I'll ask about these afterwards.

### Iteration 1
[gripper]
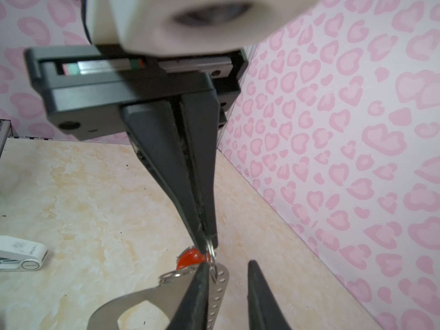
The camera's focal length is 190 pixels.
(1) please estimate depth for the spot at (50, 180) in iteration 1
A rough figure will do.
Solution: 45 cm
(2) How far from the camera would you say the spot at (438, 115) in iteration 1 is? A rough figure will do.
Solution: 40 cm

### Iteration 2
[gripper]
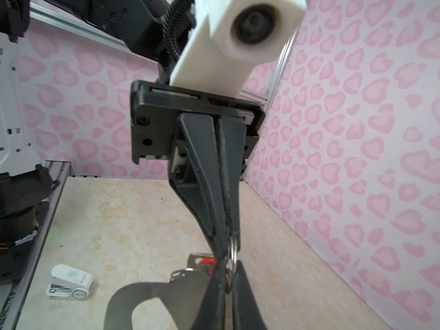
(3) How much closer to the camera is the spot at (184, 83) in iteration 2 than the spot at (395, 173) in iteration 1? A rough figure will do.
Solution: 32 cm
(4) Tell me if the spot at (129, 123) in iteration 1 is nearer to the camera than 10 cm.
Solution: yes

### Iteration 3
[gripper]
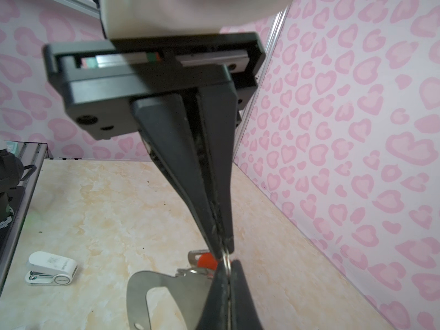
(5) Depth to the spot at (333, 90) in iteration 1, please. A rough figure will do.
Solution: 57 cm
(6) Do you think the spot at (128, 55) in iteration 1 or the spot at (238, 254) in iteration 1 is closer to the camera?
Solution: the spot at (128, 55) in iteration 1
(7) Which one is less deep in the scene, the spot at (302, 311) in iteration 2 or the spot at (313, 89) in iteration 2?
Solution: the spot at (302, 311) in iteration 2
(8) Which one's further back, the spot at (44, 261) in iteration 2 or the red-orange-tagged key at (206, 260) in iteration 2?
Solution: the spot at (44, 261) in iteration 2
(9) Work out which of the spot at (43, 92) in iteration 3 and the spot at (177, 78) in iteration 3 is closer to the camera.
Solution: the spot at (177, 78) in iteration 3
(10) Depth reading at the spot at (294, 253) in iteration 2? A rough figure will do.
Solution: 58 cm
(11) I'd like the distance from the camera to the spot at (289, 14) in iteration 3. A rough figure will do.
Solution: 74 cm
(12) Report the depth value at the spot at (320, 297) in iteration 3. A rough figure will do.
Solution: 44 cm
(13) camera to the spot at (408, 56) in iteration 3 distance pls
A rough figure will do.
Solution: 46 cm
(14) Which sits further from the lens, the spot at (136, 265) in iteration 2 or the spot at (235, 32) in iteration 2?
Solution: the spot at (136, 265) in iteration 2
